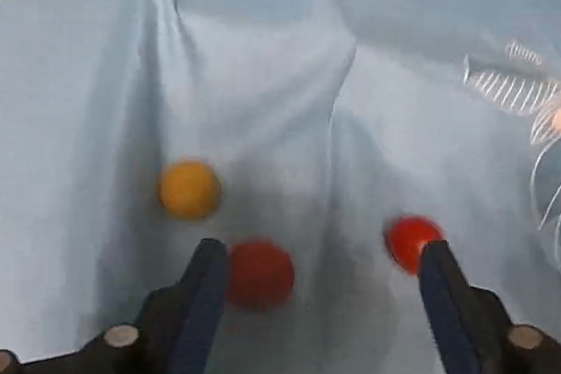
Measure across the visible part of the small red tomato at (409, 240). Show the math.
Real size ≈ 2.4 cm
Edge pixels: (395, 261), (425, 219)
Apparent size = √((425 - 395)² + (261 - 219)²) = 52 px
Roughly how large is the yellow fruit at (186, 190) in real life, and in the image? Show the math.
Real size ≈ 2.5 cm
Edge pixels: (159, 190), (220, 190)
Apparent size = 220 - 159 = 61 px
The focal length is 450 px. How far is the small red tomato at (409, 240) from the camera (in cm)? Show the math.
Depth = focal length × real size / apparent size = 450 × 2.4 / 52 = 20.8 cm
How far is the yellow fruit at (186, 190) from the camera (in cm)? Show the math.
Depth = focal length × real size / apparent size = 450 × 2.5 / 61 = 18.4 cm
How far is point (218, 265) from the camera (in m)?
0.105
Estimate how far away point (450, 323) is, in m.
0.087
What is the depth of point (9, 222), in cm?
14.9
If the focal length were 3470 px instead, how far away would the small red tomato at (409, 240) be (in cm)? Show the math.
Depth = focal length × real size / apparent size = 3470 × 2.4 / 52 = 160.2 cm
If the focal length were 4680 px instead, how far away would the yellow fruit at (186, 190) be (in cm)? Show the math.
Depth = focal length × real size / apparent size = 4680 × 2.5 / 61 = 191.8 cm
